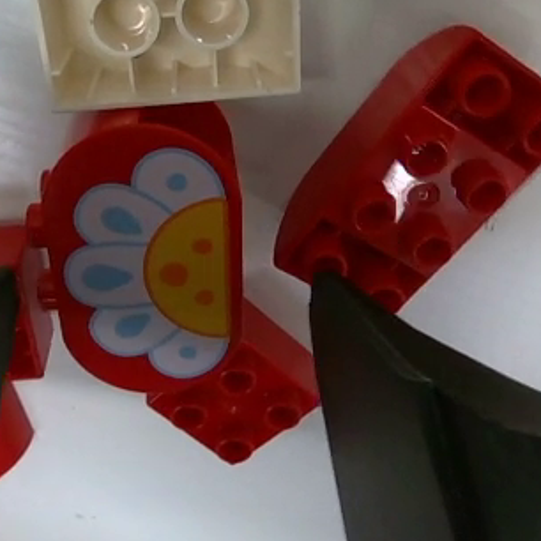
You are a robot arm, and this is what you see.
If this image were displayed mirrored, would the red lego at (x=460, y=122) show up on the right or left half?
Left
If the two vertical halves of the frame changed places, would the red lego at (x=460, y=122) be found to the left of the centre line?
Yes
